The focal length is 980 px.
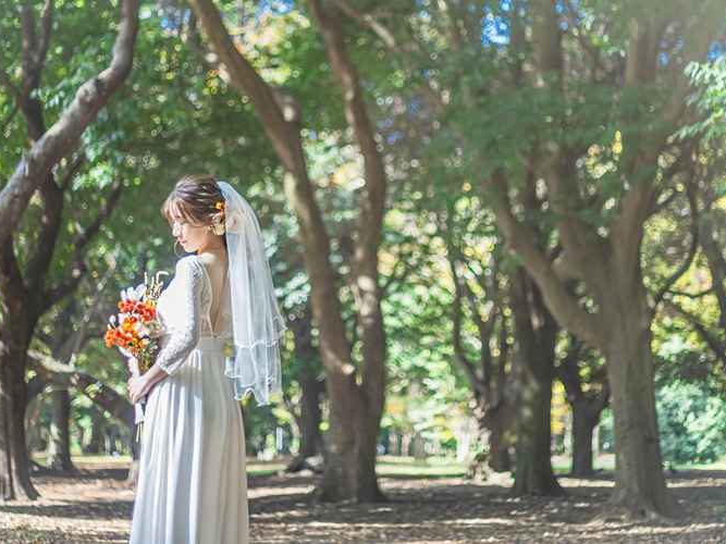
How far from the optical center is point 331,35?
15.8 m

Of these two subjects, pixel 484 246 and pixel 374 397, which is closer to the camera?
pixel 374 397

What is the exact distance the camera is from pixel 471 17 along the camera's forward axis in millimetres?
13193

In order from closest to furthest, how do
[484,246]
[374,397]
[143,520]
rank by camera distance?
[143,520], [374,397], [484,246]

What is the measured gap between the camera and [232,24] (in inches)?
825

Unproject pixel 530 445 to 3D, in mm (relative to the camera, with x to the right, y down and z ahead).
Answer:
(2986, 3093, 17512)

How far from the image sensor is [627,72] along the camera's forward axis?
13.0 metres

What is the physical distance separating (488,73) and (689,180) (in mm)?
6538

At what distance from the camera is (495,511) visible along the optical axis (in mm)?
14662

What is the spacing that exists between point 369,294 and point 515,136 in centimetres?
550

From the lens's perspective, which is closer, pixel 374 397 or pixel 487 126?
pixel 487 126

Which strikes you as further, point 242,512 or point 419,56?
point 419,56

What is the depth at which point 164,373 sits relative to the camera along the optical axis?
5092mm

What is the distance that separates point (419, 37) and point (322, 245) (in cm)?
401

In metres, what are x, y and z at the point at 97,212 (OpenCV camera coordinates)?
(-4.96, -1.11, 18.23)

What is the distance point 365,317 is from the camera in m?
16.6

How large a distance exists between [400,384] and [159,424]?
30745 mm

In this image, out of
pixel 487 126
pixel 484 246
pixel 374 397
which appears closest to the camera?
pixel 487 126

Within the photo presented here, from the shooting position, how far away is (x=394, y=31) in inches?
651

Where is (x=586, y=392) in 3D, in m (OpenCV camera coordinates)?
(5.65, 3.05, 24.92)

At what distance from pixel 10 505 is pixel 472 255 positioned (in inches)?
464

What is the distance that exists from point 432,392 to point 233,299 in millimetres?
31499

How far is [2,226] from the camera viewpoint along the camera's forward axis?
28.7ft
